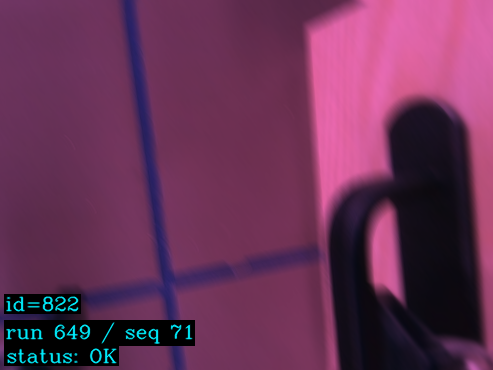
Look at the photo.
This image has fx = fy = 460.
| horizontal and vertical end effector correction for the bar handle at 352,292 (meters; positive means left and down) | (-0.039, -0.012) |
